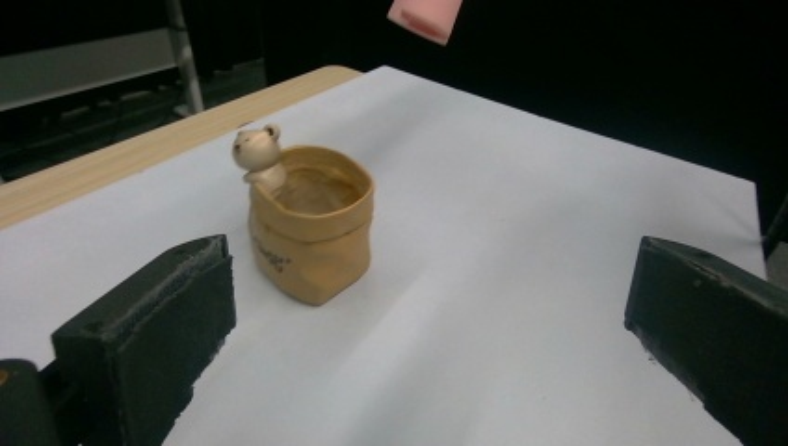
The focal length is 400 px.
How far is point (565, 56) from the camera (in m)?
0.699
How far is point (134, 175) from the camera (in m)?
0.356
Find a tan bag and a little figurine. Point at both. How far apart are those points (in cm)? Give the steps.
Tan bag: pixel (311, 218), depth ≈ 21.9 cm
Little figurine: pixel (255, 145), depth ≈ 22.6 cm
Difference in the image plane ≈ 5.2 cm
Depth difference = 22.6 − 21.9 = 0.7 cm
Straight-line distance = √(difference in the image plane² + depth difference²) = √(5.2² + 0.7²) = 5.2 cm
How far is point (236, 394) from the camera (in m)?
0.218
